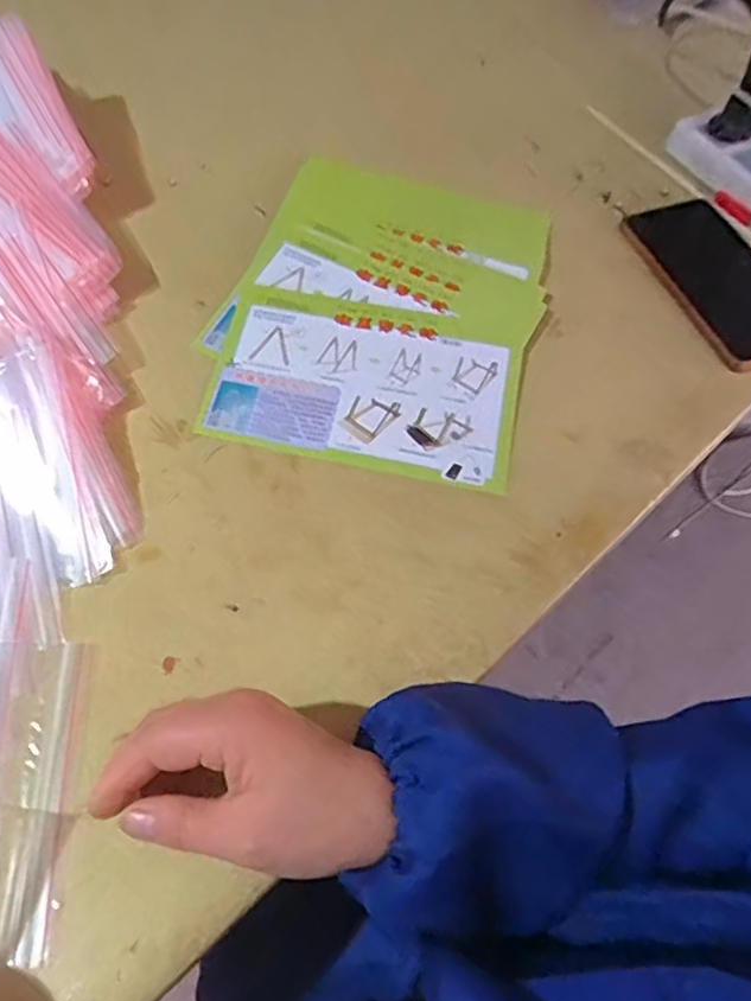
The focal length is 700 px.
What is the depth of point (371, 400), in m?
0.493
